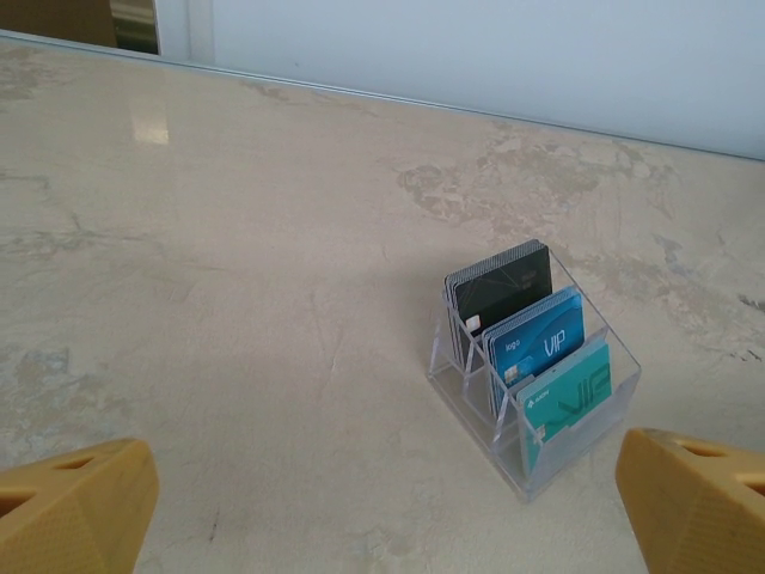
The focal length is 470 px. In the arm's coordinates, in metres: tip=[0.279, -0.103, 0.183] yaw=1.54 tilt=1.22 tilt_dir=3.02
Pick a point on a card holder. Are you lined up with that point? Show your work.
Card holder: at (450, 373)
Going straight down, the gripper lands: below the picture
Gap right in the picture ~ 0.086 m
Gap up in the picture ~ 0.130 m
Picture right, in the arm's axes = (cos(yaw), sin(yaw)) = (cos(1.54), sin(1.54)) = (0.031, 1.000)
Picture up, in the arm's axes = (-sin(yaw), cos(yaw)) = (-1.000, 0.031)
Move = gap right * picture right + gap up * picture up = 0.086 * (0.031, 1.000) + 0.130 * (-1.000, 0.031) = (-0.127, 0.090) m
Target = tip + move = (0.279, -0.103) + (-0.127, 0.090) = (0.152, -0.013) m
Length of the move = sqrt((-0.127)**2 + 0.090**2) = 0.156 m
Lined up (within 0.02 m)? 0.156 >= 0.02, so no
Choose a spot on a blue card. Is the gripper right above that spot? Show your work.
Blue card: at (532, 340)
Going straight down, the gripper lands: below the picture
Gap right in the picture ~ 0.121 m
Gap up in the picture ~ 0.130 m
Picture right, in the arm's axes = (cos(yaw), sin(yaw)) = (cos(1.54), sin(1.54)) = (0.031, 1.000)
Picture up, in the arm's axes = (-sin(yaw), cos(yaw)) = (-1.000, 0.031)
Move = gap right * picture right + gap up * picture up = 0.121 * (0.031, 1.000) + 0.130 * (-1.000, 0.031) = (-0.126, 0.125) m
Target = tip + move = (0.279, -0.103) + (-0.126, 0.125) = (0.153, 0.022) m
Length of the move = sqrt((-0.126)**2 + 0.125**2) = 0.177 m
Lined up (within 0.02 m)? 0.177 >= 0.02, so no
